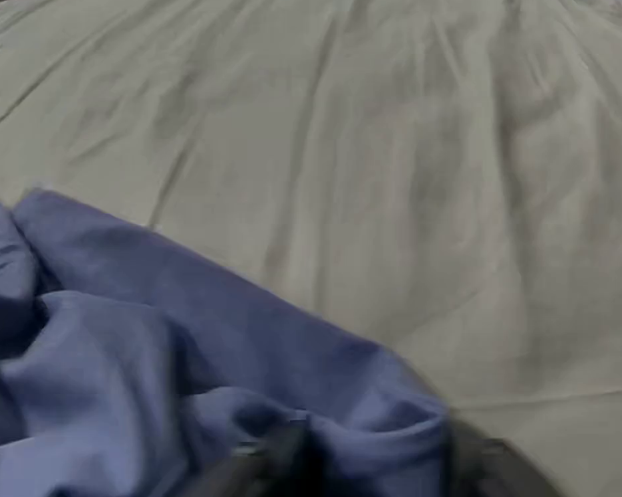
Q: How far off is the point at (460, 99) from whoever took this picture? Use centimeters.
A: It's about 19 cm away.
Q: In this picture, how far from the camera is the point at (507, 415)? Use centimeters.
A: Roughly 10 cm.
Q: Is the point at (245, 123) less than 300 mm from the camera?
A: yep
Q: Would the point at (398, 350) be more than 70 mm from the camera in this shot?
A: yep
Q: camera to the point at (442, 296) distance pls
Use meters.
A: About 0.13 m from the camera.
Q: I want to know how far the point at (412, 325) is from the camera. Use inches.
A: Somewhere near 5 in.
